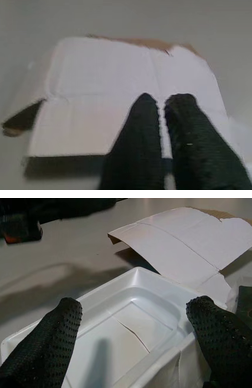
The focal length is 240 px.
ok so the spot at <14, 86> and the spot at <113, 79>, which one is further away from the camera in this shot The spot at <14, 86>.
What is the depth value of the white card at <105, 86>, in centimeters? 20.7 centimeters.
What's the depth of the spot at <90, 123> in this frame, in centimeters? 18.1 centimeters.
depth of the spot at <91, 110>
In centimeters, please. 18.9 centimeters.
